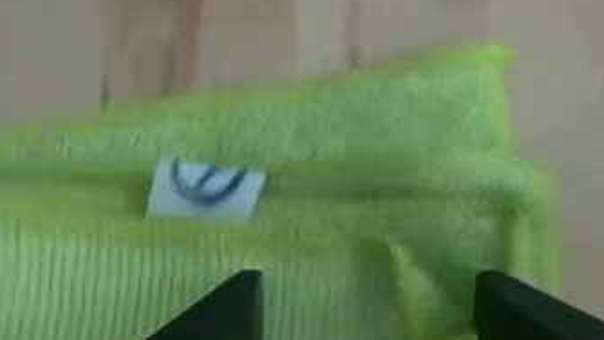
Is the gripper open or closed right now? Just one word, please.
Open

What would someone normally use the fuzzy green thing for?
It looks like a cloth or towel, normally used for wiping or drying things.

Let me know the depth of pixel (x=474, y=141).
12.6 cm

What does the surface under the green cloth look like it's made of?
It looks like it is made of wood.

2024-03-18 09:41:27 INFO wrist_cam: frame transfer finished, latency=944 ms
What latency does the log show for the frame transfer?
944 ms

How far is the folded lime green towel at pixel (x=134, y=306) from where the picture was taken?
12.0 cm

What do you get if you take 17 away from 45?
28

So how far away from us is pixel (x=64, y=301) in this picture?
12.0 cm

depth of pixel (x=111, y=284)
12.1 cm

